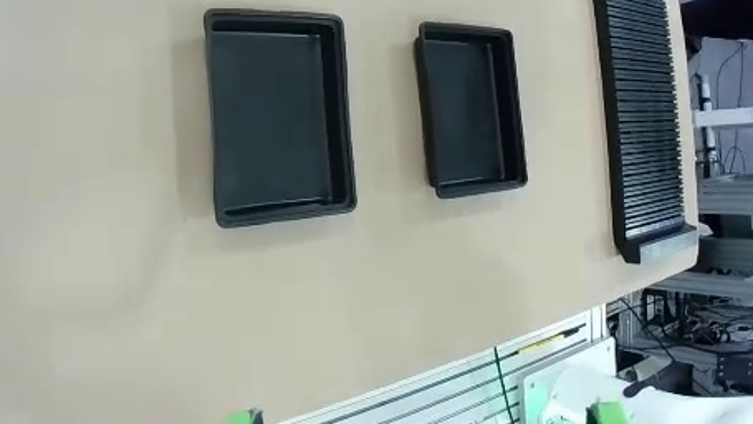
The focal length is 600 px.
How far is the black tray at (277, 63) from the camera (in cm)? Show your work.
Physical span ≈ 18.8 cm
Edges: (274, 14), (285, 219)
Span in pixels = √((285 − 274)² + (219 − 14)²) = 205 px
Distance = focal length × physical span ÷ span in pixels = 600 × 18.8 ÷ 205 = 55.0 cm
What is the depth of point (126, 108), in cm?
45.7
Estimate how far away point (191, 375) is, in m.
0.506
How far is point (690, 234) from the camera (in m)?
0.912
